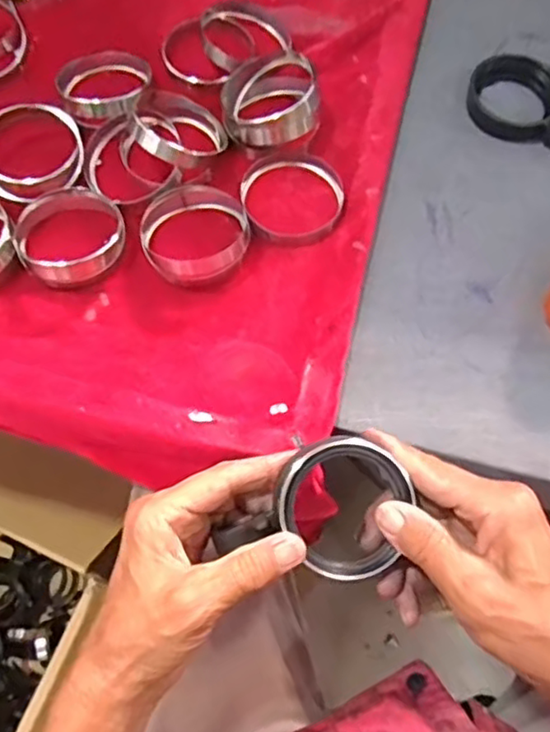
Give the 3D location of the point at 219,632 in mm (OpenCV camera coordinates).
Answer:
(-36, 175, 420)

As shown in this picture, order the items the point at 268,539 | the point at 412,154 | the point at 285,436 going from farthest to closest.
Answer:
the point at 412,154
the point at 285,436
the point at 268,539

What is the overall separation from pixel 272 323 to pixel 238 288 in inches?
1.40

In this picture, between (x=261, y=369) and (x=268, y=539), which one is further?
(x=261, y=369)

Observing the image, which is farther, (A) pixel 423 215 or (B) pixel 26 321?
(A) pixel 423 215

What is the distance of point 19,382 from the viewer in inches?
15.93

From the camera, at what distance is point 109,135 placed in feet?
1.547

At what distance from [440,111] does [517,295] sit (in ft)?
0.547

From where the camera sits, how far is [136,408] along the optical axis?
0.401 meters

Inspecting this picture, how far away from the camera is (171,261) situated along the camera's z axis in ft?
1.411

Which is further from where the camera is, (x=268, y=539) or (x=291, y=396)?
(x=291, y=396)

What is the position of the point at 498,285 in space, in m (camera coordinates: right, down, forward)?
(0.157, -0.056, 0.453)

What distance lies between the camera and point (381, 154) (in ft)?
1.569

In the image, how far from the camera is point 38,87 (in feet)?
1.619

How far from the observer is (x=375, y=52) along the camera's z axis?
51.9cm

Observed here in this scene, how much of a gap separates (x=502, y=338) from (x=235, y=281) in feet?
0.607

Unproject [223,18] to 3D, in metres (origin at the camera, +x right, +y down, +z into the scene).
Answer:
(-0.040, -0.271, 0.508)

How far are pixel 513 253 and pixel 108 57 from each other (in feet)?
1.077

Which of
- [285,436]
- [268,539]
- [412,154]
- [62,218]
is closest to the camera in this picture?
[268,539]

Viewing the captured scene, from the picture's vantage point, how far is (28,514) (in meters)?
0.720

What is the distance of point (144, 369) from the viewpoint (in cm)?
41.2

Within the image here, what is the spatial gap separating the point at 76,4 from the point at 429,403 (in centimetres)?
43.7

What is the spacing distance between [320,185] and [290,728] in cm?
38.5
